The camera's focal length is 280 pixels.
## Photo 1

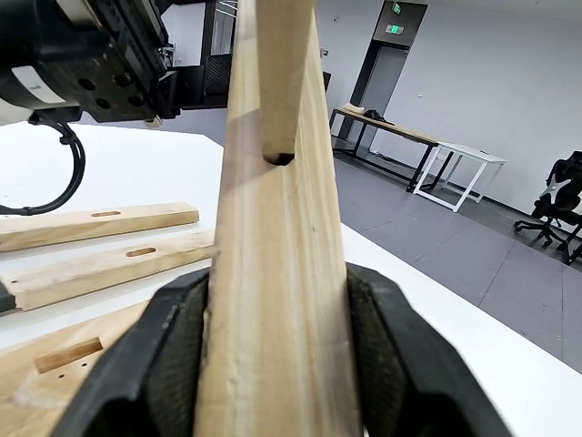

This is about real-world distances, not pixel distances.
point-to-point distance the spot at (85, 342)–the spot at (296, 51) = 22 centimeters
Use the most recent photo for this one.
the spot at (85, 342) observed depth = 19 centimeters
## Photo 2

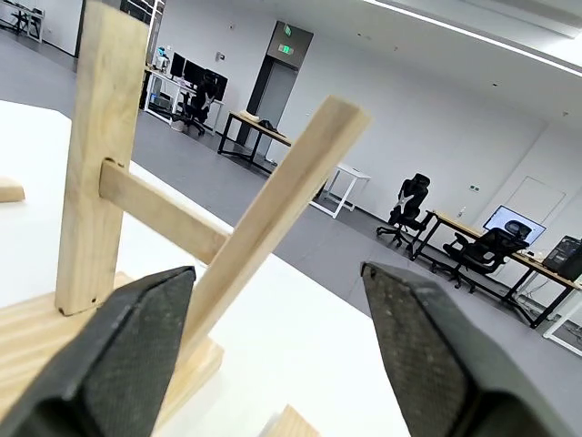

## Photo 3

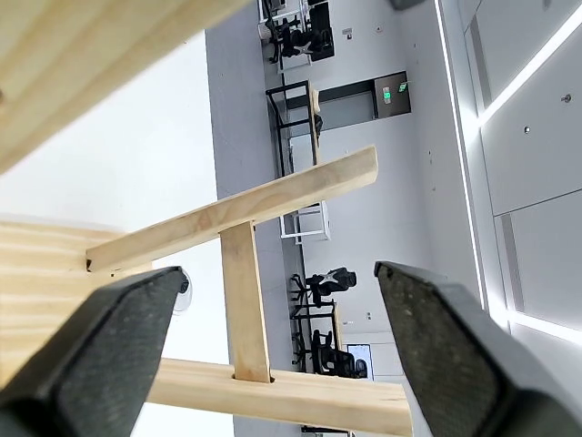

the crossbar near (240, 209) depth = 18 centimeters
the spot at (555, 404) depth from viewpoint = 4 centimeters
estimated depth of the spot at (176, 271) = 9 centimeters
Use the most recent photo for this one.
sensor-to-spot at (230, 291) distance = 19 centimeters
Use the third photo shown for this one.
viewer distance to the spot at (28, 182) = 19 centimeters
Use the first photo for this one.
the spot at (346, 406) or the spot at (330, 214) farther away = the spot at (330, 214)
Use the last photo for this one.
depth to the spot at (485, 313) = 6 centimeters
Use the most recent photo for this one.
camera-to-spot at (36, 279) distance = 18 centimeters
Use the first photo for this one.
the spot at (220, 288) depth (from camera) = 8 centimeters
